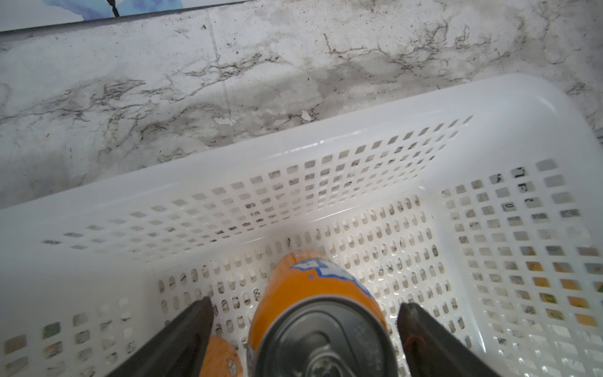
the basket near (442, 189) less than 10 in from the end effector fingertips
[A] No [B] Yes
[B] Yes
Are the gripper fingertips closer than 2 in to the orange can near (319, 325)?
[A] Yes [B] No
[A] Yes
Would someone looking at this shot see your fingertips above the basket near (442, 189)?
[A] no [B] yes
[A] no
